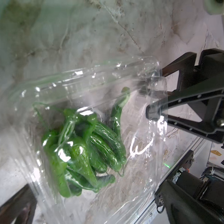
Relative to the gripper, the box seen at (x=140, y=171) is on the right.
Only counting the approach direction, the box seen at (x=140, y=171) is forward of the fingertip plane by 5.1 in.
